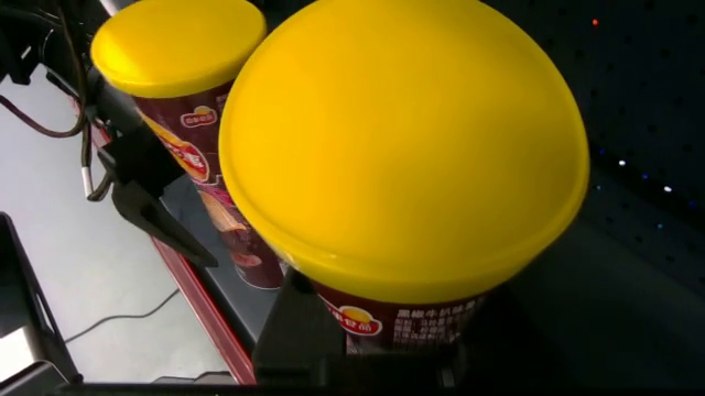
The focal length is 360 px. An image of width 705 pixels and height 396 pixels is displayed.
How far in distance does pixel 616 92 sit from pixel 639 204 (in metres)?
0.092

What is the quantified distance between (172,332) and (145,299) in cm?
16.6

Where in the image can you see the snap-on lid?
(402,143)

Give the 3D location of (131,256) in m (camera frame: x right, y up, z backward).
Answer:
(-0.820, -0.221, -1.341)

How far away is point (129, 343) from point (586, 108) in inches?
55.56

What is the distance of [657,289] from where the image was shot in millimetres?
288

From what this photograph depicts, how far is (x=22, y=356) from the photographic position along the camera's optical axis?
1.346 ft

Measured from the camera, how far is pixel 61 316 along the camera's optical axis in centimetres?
126.2

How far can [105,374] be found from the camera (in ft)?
3.792

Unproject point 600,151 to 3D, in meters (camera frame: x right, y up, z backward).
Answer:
(0.206, 0.039, -0.294)

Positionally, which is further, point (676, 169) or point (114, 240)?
point (114, 240)

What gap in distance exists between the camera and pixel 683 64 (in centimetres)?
22.7

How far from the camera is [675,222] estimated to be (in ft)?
0.890

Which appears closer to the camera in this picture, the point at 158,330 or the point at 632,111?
the point at 632,111

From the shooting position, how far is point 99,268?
4.363ft

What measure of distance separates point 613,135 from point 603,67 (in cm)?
5.4

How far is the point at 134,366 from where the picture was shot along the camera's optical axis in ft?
3.789

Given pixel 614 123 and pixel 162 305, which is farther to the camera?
pixel 162 305
